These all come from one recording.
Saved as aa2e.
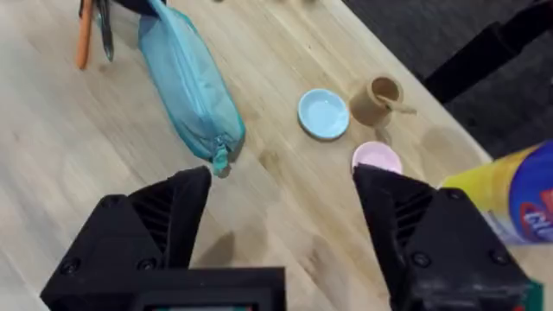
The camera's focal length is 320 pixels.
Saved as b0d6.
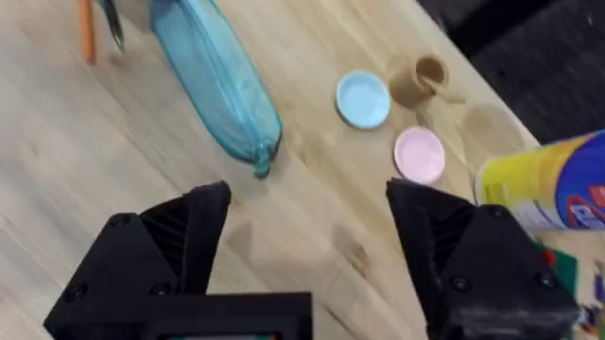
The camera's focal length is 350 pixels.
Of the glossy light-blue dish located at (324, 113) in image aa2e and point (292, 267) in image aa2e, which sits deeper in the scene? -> The glossy light-blue dish located at (324, 113) in image aa2e.
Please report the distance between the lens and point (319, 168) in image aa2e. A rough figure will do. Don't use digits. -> Eighteen inches.
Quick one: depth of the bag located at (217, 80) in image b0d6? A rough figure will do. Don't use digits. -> Thirteen inches.
